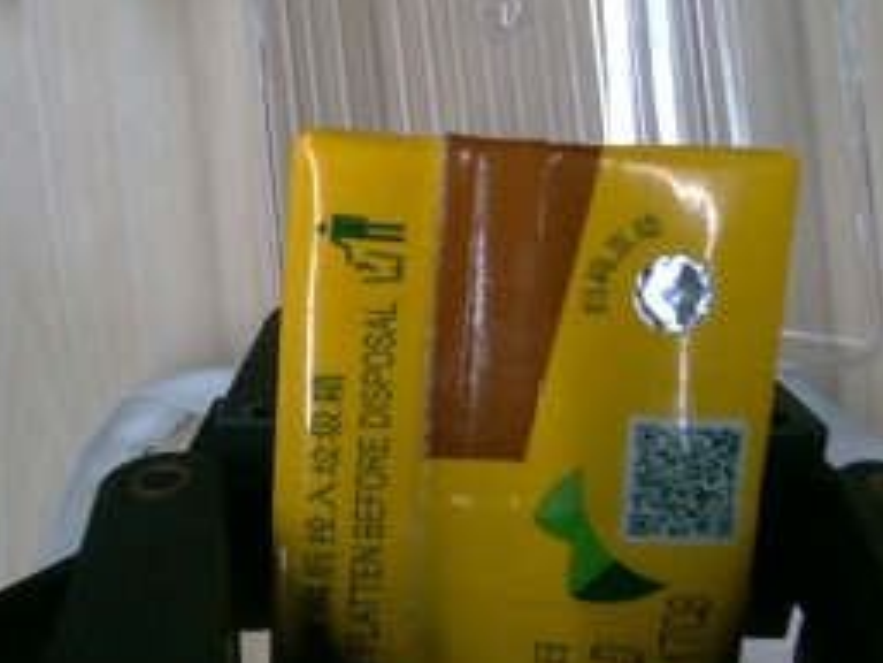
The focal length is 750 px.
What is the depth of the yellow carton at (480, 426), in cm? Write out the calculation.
True size ≈ 4.5 cm
Opposite edges: (281, 418), (763, 438)
Size in the image = √((763 - 281)² + (438 - 418)²) = 482 px
Depth = focal length × true size / size in the image = 750 × 4.5 / 482 = 7.0 cm
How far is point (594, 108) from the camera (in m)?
0.26
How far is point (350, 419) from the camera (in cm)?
6.9
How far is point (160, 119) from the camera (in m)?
0.26
